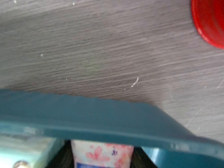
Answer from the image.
Find the distance between pixel (x=57, y=53) and the pink floral pack at (x=101, y=152). Answer: Taking depth into account, pixel (x=57, y=53) and the pink floral pack at (x=101, y=152) are 9.1 centimetres apart.
Estimate the camera's range to the pink floral pack at (x=101, y=152). Answer: In camera coordinates, the pink floral pack at (x=101, y=152) has a depth of 6.0 centimetres.
If you stretched a string from pixel (x=169, y=86) straight to pixel (x=11, y=19), how long would it be? Answer: The direct distance between pixel (x=169, y=86) and pixel (x=11, y=19) works out to 16.8 centimetres.
i need the depth for pixel (x=57, y=53) Answer: From where the picture was taken, pixel (x=57, y=53) is about 9.2 centimetres away.
Please tell me the depth of pixel (x=42, y=84) as seen from the camera. Answer: The distance between the lens and pixel (x=42, y=84) is 9.9 centimetres.
Is it more than 5 centimetres from the camera to pixel (x=169, y=86)? Reply YES or NO. Answer: YES.
